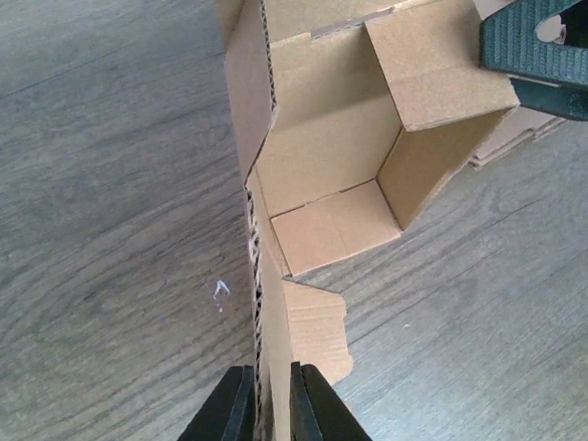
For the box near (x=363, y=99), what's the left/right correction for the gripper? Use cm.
right by 4.1 cm
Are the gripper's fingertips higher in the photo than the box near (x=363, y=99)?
no
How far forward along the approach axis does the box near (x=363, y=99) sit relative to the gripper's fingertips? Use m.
0.117 m
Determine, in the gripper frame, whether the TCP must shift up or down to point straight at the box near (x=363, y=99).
up
